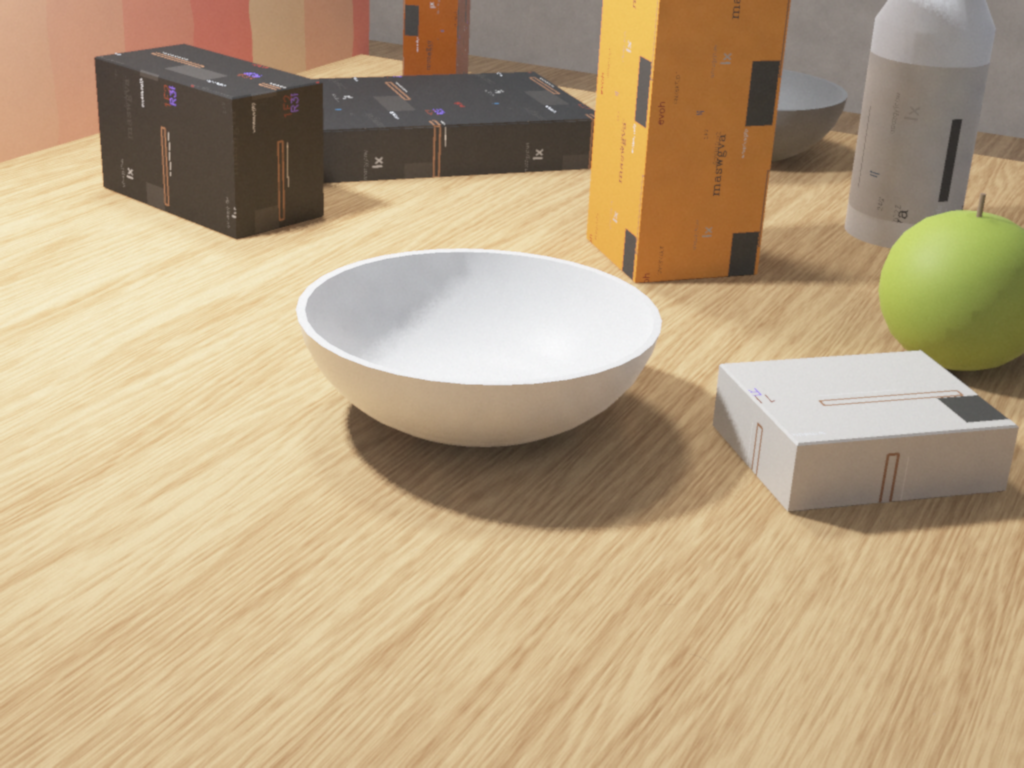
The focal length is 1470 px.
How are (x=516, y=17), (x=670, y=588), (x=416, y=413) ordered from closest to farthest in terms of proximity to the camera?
(x=670, y=588) → (x=416, y=413) → (x=516, y=17)

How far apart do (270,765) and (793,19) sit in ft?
12.600

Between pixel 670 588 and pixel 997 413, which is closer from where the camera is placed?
pixel 670 588

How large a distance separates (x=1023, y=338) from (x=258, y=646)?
357mm

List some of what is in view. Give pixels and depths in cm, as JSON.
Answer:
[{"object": "book", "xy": [451, 126], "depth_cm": 86.5}]

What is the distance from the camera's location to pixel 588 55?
4270mm

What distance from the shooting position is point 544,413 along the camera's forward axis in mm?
517

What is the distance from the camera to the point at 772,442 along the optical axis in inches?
20.75

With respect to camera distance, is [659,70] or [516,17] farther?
[516,17]

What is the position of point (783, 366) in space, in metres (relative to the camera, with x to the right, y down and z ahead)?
(0.105, -0.007, 0.569)

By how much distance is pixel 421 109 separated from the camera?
2.937 ft

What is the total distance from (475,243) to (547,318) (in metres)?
0.159

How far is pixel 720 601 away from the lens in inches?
18.28

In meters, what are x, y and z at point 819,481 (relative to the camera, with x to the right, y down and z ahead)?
(0.108, 0.034, 0.517)

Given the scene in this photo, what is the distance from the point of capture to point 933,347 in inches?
24.49

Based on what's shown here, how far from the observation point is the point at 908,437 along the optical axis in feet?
1.703

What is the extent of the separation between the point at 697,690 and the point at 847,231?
0.452 meters

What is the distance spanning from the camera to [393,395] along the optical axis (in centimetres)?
51.3
